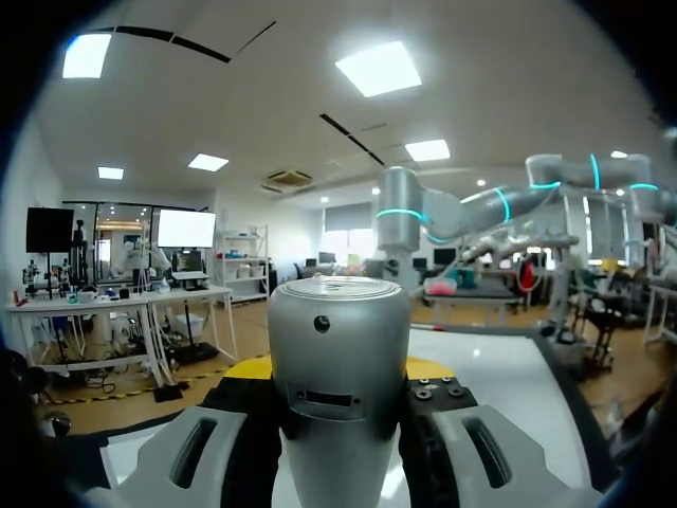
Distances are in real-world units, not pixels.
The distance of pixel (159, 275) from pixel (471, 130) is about 15.4 feet.
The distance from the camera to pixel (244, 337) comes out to 8.5 feet.
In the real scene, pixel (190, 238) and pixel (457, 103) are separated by 10.1 feet, point to point.
